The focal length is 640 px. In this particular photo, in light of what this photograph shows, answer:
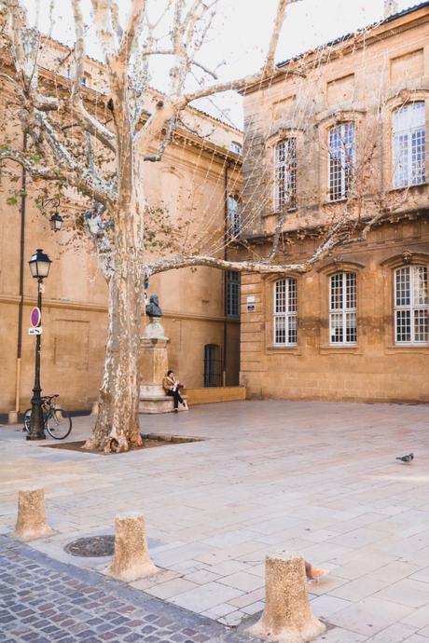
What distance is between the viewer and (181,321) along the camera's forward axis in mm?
27578

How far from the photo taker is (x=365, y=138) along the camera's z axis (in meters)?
22.9

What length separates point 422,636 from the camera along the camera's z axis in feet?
12.4

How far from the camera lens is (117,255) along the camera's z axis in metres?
12.5

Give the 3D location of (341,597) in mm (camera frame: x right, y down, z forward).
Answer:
(880, 1912, 4445)

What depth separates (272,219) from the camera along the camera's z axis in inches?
1018

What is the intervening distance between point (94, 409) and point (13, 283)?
15.8 feet

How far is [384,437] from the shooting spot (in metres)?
13.4

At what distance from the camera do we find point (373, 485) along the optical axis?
8.34 m

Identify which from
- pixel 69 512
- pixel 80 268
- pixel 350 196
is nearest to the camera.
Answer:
pixel 69 512

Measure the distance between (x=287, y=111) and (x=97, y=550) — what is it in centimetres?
2289

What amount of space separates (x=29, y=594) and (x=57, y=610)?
436 millimetres

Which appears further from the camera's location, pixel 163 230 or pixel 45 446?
pixel 163 230

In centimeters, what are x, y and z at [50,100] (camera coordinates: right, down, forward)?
(-313, -424, 1230)

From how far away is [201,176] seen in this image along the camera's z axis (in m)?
29.2

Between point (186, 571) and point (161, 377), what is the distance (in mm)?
15496

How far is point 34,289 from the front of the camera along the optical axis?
837 inches

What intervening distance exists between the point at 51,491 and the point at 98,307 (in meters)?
15.4

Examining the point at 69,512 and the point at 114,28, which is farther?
the point at 114,28

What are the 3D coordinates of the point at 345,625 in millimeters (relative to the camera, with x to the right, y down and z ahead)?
(811, 1884, 3977)

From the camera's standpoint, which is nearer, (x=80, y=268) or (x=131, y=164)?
(x=131, y=164)

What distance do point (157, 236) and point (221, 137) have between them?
32.6ft

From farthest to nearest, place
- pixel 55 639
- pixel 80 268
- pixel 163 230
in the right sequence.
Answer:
pixel 80 268, pixel 163 230, pixel 55 639
